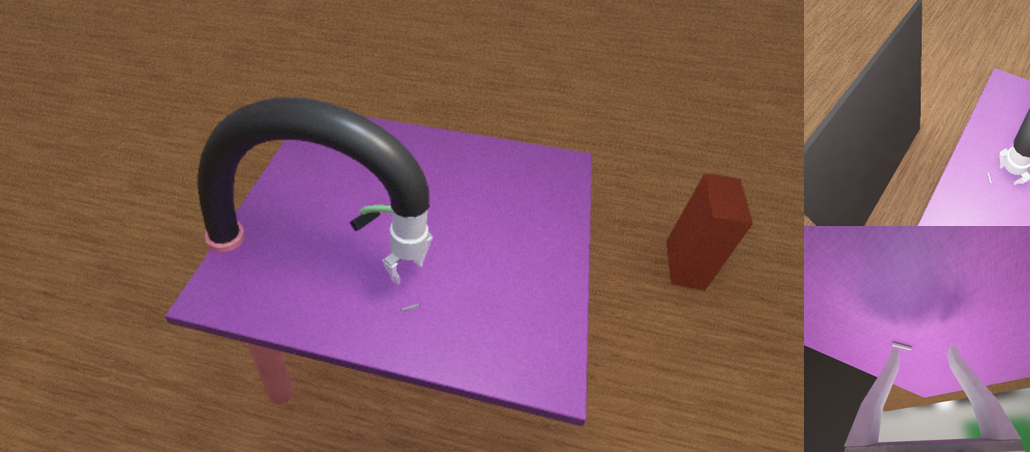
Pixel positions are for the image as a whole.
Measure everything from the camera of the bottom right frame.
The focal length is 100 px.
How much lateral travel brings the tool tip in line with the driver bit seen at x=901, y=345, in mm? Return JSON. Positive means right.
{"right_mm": -35}
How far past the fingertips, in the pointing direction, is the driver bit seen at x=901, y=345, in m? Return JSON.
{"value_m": 0.045}
